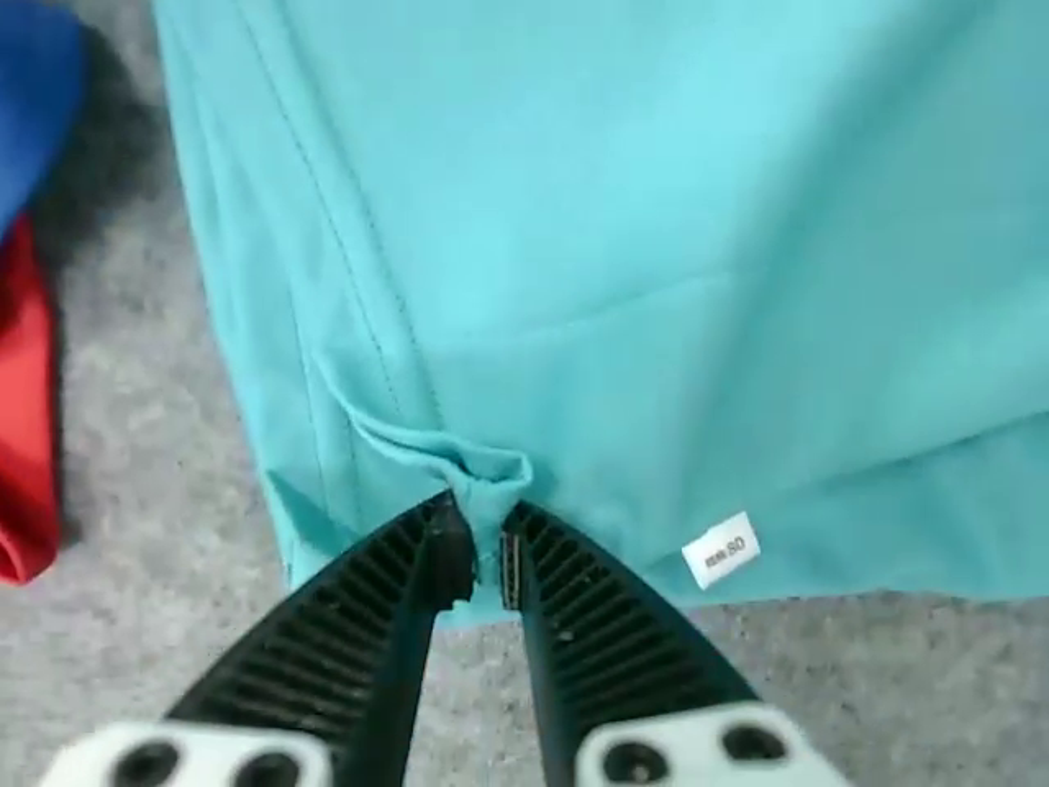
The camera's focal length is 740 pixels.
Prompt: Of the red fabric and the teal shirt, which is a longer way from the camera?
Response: The red fabric.

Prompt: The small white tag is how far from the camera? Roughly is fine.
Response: 15 cm.

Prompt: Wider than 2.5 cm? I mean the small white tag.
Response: Nope.

